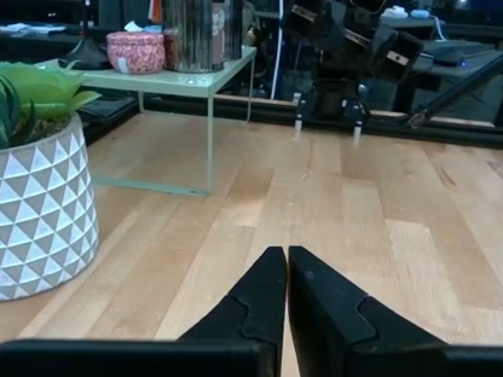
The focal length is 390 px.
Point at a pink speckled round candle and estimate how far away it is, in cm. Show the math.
Position in the image: (137, 47)
Opposite edges: (108, 52), (163, 52)
Span in pixels = 163 − 108 = 55 px
Physical span ≈ 6.2 cm
Depth = focal length × physical span / span in pixels = 390 × 6.2 / 55 = 44.0 cm
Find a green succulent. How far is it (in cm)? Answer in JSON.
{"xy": [47, 86], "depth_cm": 27.4}
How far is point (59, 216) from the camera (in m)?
0.30
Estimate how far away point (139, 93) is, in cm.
78.3
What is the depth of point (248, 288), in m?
0.08
